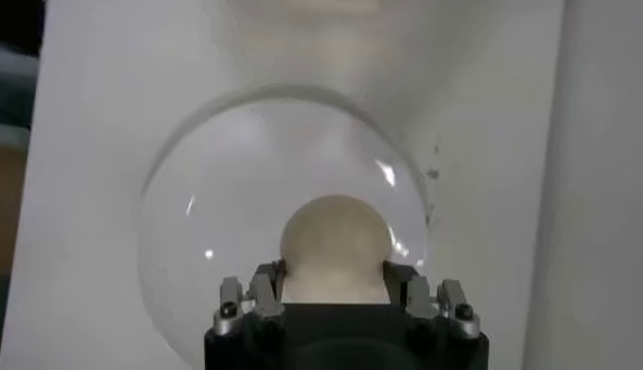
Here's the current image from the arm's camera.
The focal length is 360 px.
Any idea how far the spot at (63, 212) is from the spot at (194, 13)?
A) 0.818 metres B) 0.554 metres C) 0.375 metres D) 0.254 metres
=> D
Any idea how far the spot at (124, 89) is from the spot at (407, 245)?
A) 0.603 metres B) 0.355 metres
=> B
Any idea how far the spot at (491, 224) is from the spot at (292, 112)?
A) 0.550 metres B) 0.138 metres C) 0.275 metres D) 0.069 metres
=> C
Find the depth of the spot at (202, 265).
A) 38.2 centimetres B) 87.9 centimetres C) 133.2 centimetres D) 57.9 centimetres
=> A
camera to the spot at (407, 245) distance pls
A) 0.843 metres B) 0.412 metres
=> B
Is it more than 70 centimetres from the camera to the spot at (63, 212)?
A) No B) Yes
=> A
